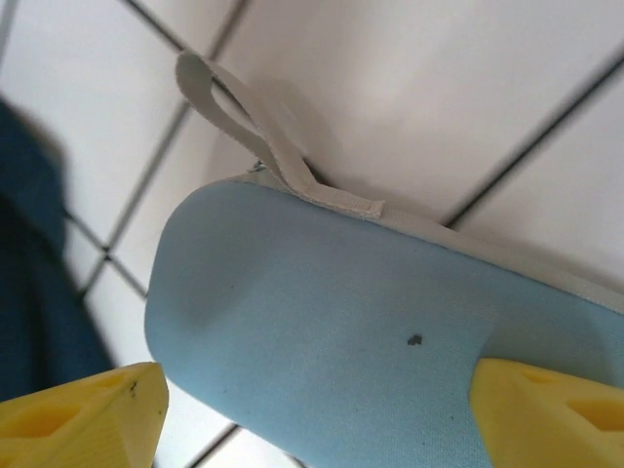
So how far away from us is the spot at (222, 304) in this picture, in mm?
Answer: 114 mm
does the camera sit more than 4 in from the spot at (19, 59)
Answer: Yep
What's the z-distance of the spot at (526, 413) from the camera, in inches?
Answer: 2.8 in
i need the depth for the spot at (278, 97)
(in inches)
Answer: 5.2 in
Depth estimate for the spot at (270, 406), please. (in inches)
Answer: 4.3 in
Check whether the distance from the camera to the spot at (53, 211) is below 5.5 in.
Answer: Nope
